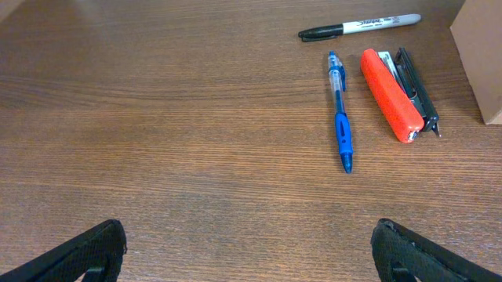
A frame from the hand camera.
Q1. To widen the gap between the orange stapler at pixel 403,117 and the marker at pixel 325,32 by moving only the orange stapler at pixel 403,117, should it be shoved right or left in the image? Answer in JSON.
A1. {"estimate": "right"}

Q2. With pixel x growing to the right, is the x of the marker at pixel 325,32 minus the x of the orange stapler at pixel 403,117 positive or negative? Answer in JSON.
A2. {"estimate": "negative"}

Q3. To slide the box at pixel 476,27 toward the centre of the photo, which side of it should you push on, right or left? Answer in JSON.
A3. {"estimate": "right"}

